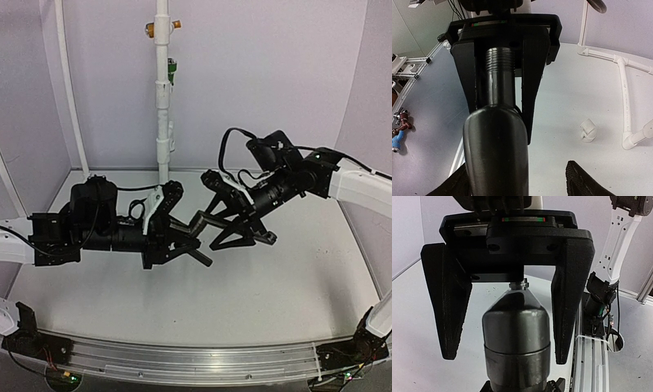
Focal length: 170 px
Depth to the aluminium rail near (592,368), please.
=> ~0.378 metres.
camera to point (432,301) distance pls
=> ~0.103 metres.
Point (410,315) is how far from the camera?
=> ~0.449 metres.
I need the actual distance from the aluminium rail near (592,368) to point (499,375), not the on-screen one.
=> ~0.397 metres.
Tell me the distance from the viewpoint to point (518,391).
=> ~0.060 metres.
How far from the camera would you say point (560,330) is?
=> ~0.103 metres.
